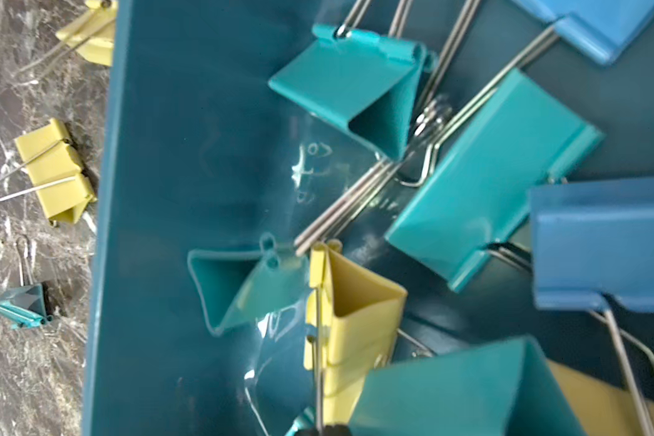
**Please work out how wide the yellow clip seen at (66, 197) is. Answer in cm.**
2.9

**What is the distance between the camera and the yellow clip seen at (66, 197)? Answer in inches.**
9.1

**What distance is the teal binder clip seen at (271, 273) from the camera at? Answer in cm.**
11.9

